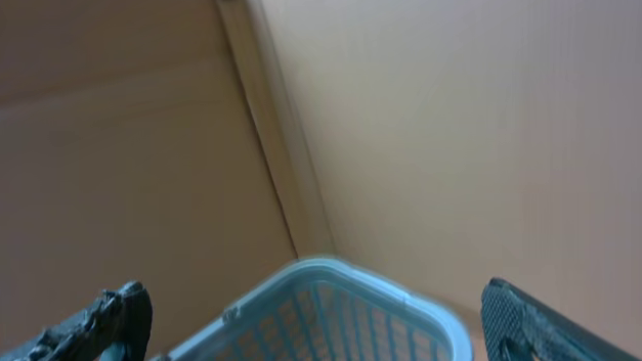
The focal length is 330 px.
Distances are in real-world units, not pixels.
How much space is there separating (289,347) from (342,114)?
16.03 inches

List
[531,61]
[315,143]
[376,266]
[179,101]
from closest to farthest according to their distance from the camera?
[531,61] → [179,101] → [315,143] → [376,266]

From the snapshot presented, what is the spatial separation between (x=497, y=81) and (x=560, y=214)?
0.201 m

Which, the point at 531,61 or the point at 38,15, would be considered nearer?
the point at 531,61

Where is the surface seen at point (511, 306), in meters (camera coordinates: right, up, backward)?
(0.046, -0.030, -0.079)

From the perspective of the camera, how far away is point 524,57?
0.388 meters

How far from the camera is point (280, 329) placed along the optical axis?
1.651 ft

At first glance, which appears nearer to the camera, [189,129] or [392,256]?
[189,129]

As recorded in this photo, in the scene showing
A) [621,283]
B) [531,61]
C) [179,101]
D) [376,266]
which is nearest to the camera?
[531,61]

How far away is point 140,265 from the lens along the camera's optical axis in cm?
55.8

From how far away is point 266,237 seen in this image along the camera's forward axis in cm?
71.2

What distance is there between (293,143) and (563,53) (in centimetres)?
48.6

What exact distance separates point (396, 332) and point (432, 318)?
0.085 metres

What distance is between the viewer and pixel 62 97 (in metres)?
0.469

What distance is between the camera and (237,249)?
26.37 inches

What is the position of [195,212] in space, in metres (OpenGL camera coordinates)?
(-0.230, -0.058, -0.607)

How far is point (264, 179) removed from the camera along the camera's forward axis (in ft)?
2.273

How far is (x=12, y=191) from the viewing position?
1.472 ft

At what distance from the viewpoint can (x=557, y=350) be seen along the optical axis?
2.51 inches

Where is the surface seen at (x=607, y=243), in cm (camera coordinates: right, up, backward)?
(37.1, -8.2, -42.2)

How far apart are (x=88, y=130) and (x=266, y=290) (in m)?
0.356

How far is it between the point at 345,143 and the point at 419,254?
0.262 m

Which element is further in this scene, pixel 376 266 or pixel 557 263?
pixel 376 266
